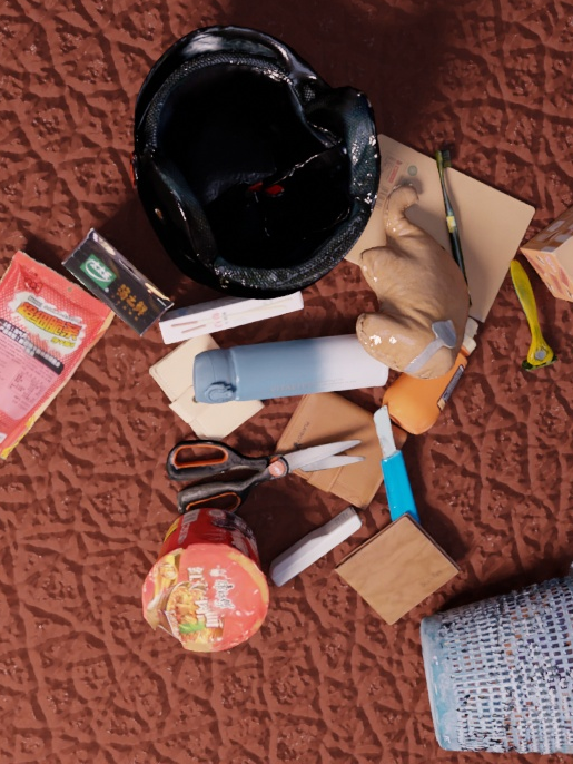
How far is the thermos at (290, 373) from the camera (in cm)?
114.4
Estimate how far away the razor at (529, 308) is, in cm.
120.1
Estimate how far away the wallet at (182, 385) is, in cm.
117.0
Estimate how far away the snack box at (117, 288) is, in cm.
109.2
